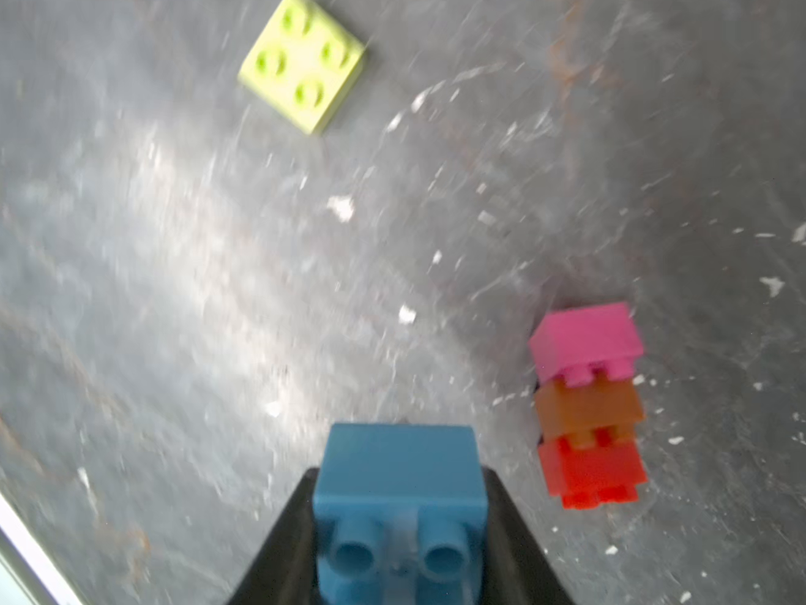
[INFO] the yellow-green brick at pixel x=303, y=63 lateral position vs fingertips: 3.8 centimetres to the left
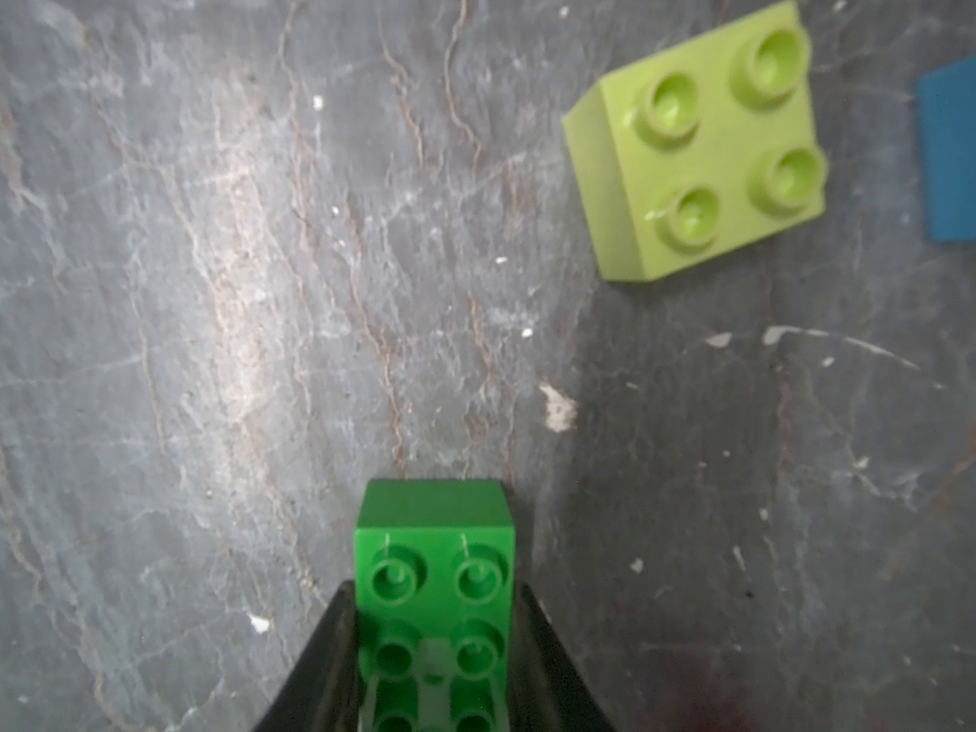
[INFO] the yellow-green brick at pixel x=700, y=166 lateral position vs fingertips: 4.2 centimetres to the right
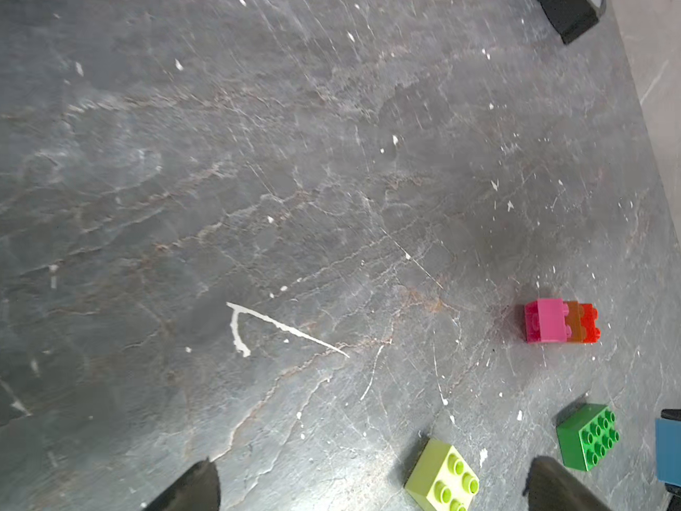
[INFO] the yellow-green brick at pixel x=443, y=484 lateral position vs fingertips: 3.8 centimetres to the right
